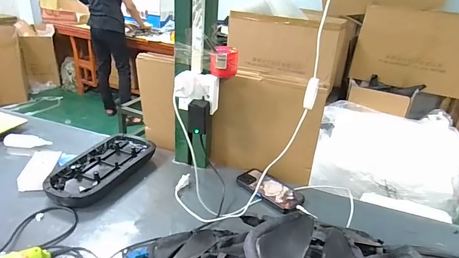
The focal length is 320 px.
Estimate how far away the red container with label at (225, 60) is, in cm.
75.4
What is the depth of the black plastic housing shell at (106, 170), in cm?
83.0
